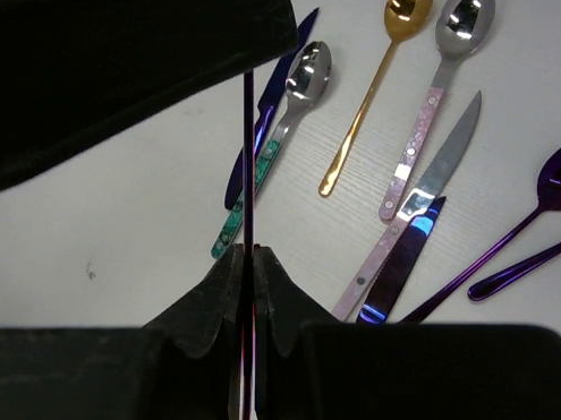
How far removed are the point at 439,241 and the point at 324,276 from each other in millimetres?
89

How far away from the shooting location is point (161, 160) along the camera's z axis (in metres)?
0.434

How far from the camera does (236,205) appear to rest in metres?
0.389

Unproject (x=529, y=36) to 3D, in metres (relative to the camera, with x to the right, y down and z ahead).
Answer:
(0.197, -0.137, 0.360)

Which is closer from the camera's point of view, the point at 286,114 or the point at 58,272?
the point at 286,114

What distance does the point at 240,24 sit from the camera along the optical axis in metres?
0.088

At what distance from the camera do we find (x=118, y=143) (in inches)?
17.97

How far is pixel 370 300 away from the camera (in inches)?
13.36

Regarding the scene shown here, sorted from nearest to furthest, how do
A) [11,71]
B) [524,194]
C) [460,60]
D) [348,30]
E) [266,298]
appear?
1. [11,71]
2. [266,298]
3. [524,194]
4. [460,60]
5. [348,30]

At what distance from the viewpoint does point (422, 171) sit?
357 millimetres

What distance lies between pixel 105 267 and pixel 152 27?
381 millimetres

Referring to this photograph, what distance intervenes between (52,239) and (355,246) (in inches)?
12.13

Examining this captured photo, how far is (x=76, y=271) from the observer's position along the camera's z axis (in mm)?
427

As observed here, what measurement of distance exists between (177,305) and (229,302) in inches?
0.43

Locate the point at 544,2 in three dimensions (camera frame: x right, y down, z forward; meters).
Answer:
(0.211, -0.166, 0.364)

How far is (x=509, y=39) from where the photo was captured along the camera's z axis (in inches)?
14.36

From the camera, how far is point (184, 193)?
16.35 inches

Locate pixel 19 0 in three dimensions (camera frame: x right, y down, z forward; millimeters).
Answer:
(-40, -32, 64)

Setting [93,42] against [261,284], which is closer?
[93,42]

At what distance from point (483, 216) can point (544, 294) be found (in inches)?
2.51

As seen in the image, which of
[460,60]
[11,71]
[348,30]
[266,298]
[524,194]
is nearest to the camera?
[11,71]

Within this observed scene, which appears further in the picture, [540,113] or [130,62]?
[540,113]

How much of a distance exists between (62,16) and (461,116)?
1.127 ft
